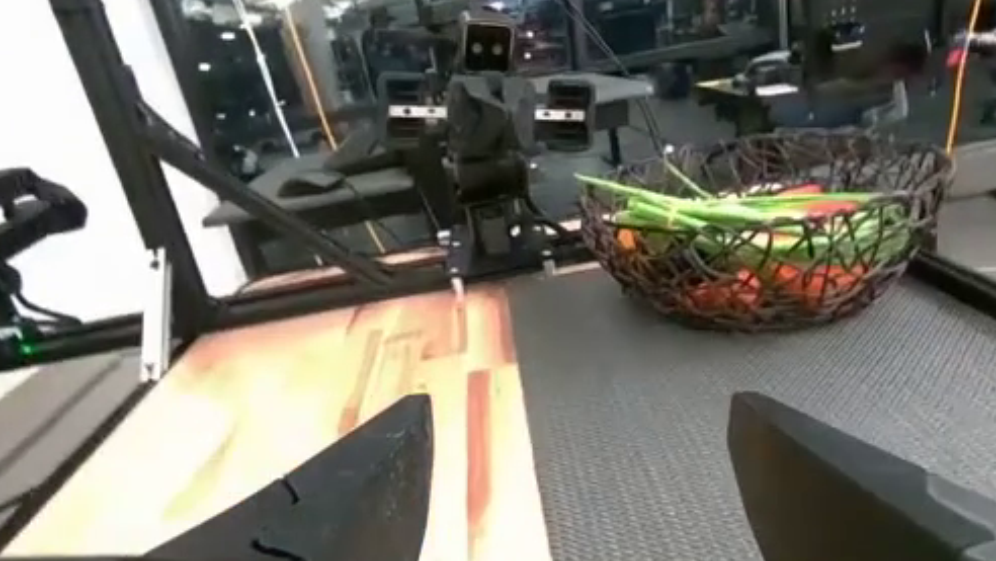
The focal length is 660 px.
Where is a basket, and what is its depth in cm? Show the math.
Pixel: (780, 274)
Endpoints: (588, 245), (935, 219)
Apparent size = sqrt((935 - 588)^2 + (245 - 219)^2) = 348 px
Real size: about 26.7 cm
Distance = focal length * real size / apparent size = 660 * 26.7 / 348 = 50.6 cm
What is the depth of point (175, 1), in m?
3.43
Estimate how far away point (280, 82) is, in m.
3.60
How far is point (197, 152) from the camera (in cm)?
70.3
